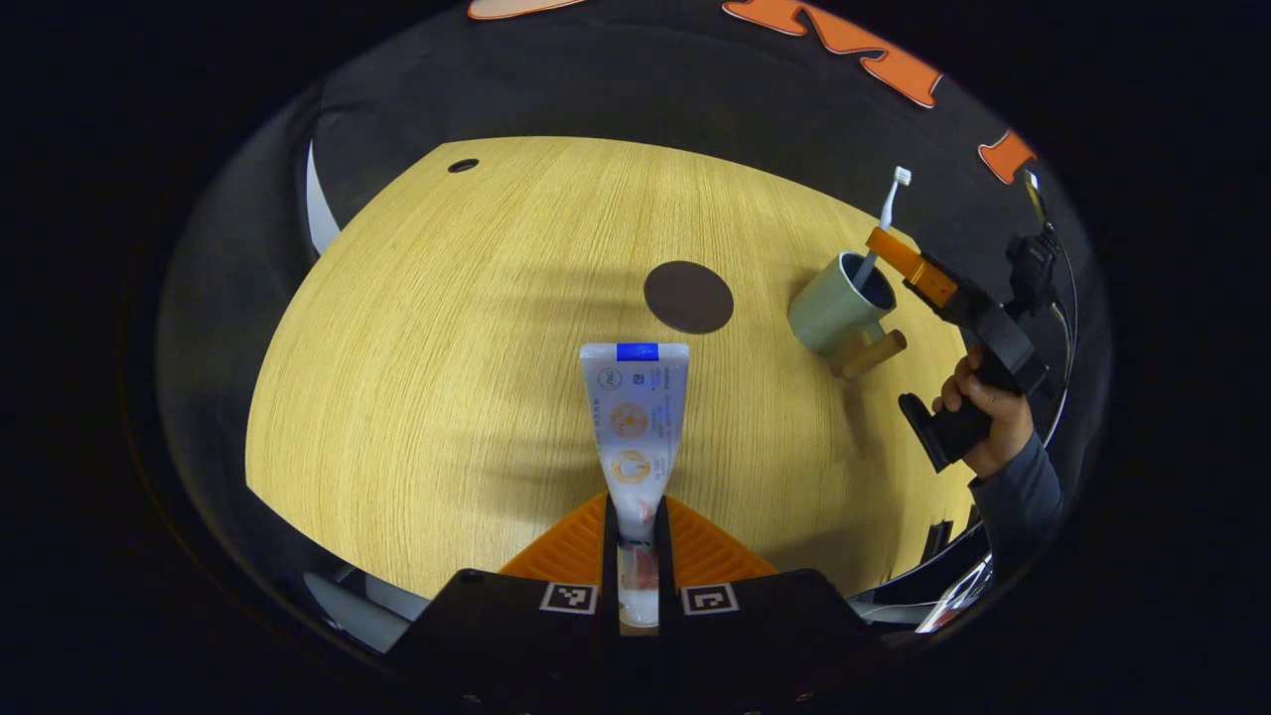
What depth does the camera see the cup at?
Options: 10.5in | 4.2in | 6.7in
10.5in
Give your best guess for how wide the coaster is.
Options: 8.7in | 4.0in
4.0in
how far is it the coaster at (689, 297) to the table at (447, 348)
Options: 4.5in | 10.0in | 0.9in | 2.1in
10.0in
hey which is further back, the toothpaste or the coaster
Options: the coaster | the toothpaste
the coaster
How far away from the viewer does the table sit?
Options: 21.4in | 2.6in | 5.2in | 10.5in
10.5in
